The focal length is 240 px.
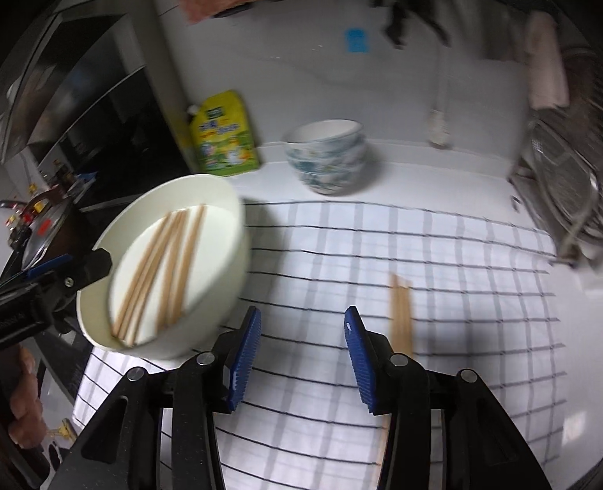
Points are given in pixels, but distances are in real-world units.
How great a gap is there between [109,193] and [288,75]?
23.74 inches

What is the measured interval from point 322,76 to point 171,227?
363 millimetres

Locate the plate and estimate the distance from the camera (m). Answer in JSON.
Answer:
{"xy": [223, 297], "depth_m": 0.233}

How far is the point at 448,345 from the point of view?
0.203m

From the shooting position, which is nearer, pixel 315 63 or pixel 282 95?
pixel 315 63

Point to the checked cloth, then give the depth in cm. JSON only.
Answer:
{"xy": [379, 246], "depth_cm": 29.8}

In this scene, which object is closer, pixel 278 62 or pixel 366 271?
pixel 366 271

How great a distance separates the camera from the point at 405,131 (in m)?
0.376

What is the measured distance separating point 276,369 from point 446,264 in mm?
240

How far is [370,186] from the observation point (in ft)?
1.259

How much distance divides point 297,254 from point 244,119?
0.293m

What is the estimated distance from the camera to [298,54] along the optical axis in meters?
0.309

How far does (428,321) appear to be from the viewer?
8.91 inches

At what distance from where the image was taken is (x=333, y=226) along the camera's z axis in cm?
32.3

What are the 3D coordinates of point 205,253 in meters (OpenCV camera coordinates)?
(-0.133, 0.010, 0.313)

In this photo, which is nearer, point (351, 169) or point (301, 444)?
point (301, 444)

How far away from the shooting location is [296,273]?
295 millimetres

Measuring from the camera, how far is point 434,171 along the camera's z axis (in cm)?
39.0

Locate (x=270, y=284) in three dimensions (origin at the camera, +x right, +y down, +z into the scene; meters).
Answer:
(-0.038, 0.048, 0.289)
